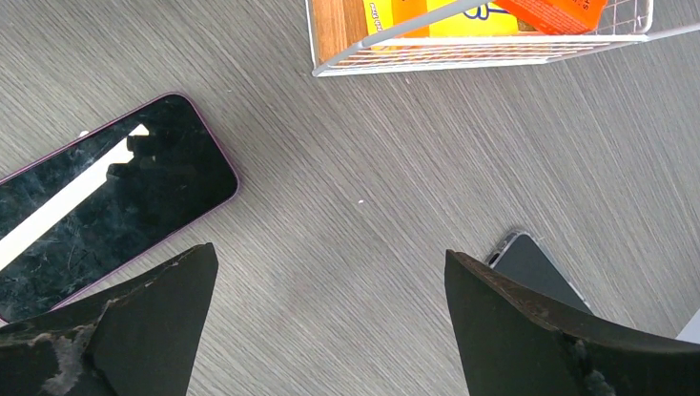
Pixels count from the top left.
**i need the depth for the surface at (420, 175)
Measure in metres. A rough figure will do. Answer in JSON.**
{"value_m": 0.31}

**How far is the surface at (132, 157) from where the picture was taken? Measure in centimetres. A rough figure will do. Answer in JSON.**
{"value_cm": 23}

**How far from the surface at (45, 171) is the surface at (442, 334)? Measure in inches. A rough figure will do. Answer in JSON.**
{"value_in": 12}

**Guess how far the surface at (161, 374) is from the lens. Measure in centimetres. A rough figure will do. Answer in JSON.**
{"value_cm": 10}

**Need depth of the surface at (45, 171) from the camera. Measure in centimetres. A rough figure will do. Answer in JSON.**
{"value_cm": 21}

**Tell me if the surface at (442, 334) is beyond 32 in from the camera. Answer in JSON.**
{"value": false}

